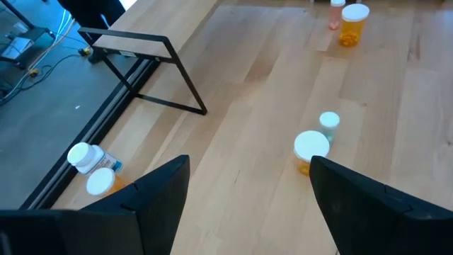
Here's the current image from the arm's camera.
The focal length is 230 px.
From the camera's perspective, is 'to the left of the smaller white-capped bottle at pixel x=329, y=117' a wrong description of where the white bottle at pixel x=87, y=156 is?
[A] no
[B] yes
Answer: A
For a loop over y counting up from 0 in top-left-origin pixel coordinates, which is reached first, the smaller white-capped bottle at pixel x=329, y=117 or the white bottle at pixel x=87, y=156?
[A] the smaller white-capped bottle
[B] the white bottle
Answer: A
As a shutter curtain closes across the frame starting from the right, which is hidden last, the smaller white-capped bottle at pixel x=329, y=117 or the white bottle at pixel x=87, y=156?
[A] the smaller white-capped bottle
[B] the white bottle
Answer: B
